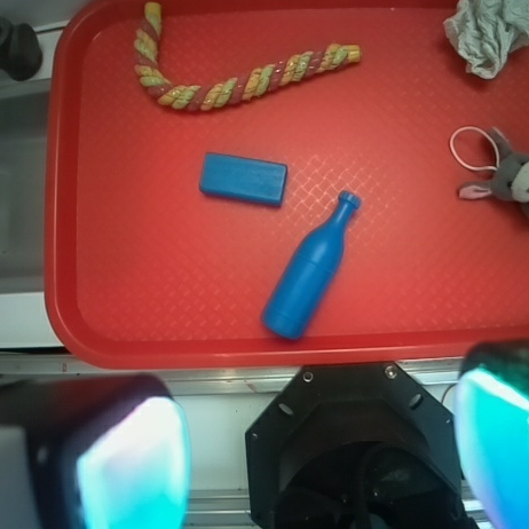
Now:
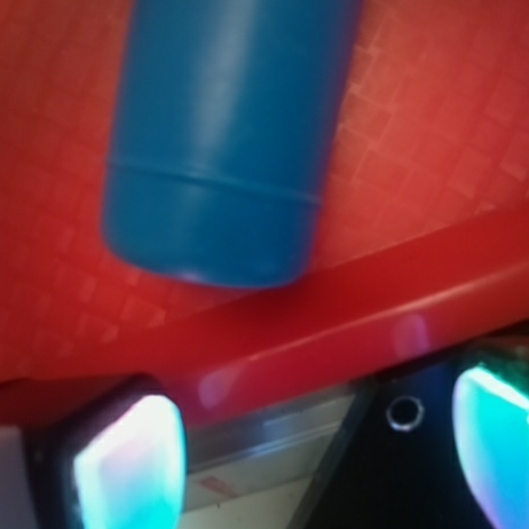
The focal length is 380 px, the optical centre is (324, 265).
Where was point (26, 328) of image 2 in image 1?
[210, 326]
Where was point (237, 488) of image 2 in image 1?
[256, 390]
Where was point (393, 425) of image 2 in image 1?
[304, 379]
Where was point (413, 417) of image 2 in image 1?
[309, 379]
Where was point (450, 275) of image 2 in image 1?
[329, 347]
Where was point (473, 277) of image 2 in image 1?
[333, 348]
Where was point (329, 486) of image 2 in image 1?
[283, 391]
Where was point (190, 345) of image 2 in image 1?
[259, 345]
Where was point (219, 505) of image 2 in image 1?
[248, 395]
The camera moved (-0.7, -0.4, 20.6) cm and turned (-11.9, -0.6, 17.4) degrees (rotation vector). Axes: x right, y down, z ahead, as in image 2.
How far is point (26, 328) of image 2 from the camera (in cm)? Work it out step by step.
In image 1: (210, 326)
Lens distortion: too large to triangulate
Depth ≈ 7.9 cm
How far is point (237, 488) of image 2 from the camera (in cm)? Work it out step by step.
In image 1: (256, 390)
Lens distortion: too large to triangulate
Depth ≈ 7.7 cm
